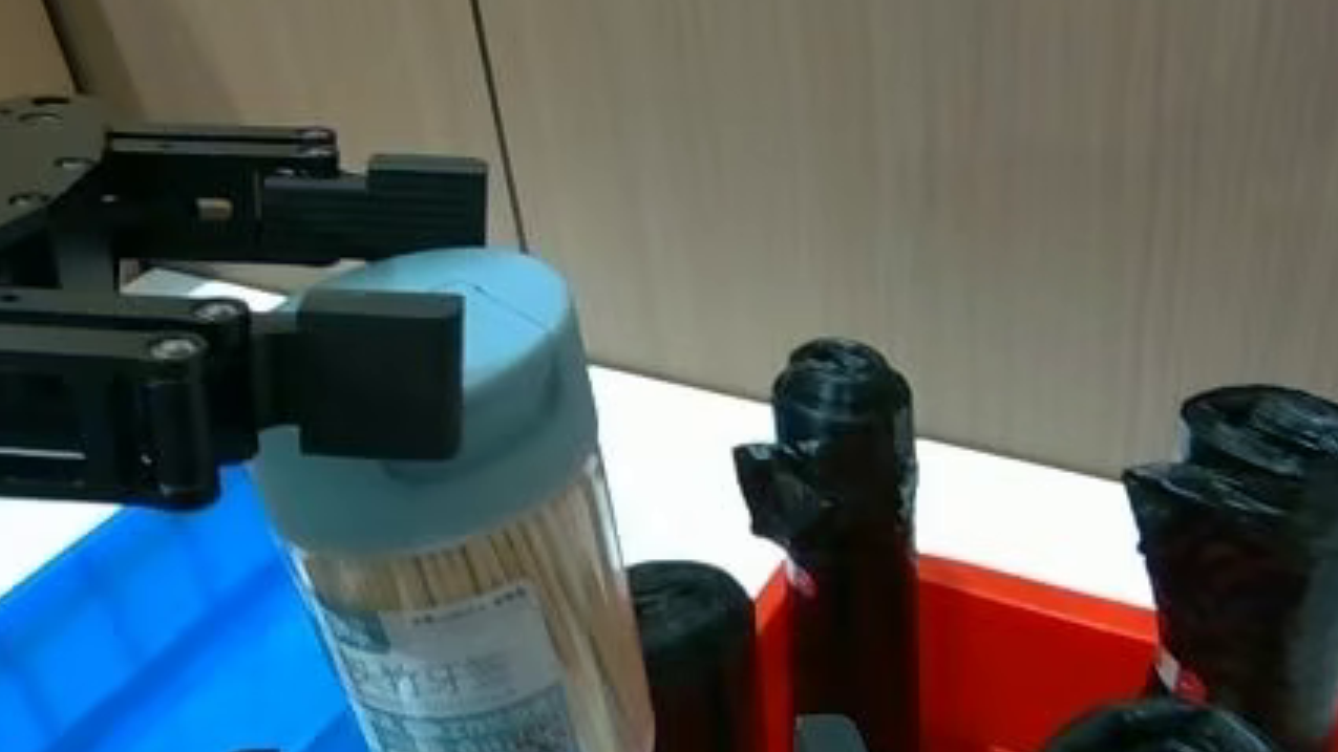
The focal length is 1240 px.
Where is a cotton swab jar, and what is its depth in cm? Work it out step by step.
Location: (470, 637)
Opposite edges: (301, 586), (616, 526)
Apparent size = √((616 - 301)² + (586 - 526)²) = 321 px
True size ≈ 4.5 cm
Distance from the camera = focal length × true size / apparent size = 1240 × 4.5 / 321 = 17.4 cm
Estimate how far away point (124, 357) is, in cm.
12.7
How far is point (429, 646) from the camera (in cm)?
16.7
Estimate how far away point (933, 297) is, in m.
0.56
